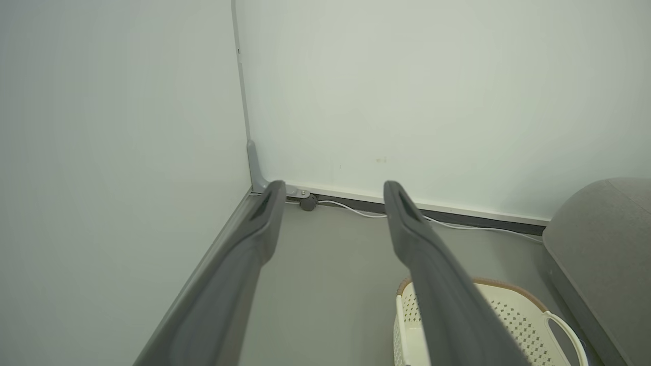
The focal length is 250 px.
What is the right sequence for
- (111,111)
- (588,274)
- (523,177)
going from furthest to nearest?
(523,177) → (588,274) → (111,111)

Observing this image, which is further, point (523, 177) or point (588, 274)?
point (523, 177)

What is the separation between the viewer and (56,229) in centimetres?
24.8

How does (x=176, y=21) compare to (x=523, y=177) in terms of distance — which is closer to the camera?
(x=176, y=21)

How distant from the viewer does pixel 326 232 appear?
28.30 inches

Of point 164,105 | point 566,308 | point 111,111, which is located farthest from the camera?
point 566,308

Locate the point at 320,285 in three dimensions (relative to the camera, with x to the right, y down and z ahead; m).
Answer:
(-0.011, 0.258, 0.579)

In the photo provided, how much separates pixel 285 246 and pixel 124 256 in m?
0.38

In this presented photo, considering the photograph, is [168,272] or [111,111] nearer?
[111,111]

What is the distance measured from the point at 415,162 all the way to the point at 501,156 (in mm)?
226

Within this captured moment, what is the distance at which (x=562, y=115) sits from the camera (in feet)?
1.91

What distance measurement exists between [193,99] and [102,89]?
17.5 centimetres

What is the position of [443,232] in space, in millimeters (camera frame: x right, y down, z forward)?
(356, 169, 740)

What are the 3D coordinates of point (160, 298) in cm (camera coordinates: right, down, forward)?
(-28.3, 21.2, 41.8)

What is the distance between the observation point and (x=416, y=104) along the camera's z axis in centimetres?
62.3

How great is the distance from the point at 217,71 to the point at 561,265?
34.39 inches

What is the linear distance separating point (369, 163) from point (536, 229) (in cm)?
56.2

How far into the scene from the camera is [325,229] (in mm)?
729

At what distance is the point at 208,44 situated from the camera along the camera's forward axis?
47.5cm

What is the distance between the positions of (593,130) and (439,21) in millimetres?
488

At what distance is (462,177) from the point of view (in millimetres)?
710

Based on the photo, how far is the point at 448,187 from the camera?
28.90 inches

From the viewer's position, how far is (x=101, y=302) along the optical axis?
12.10 inches
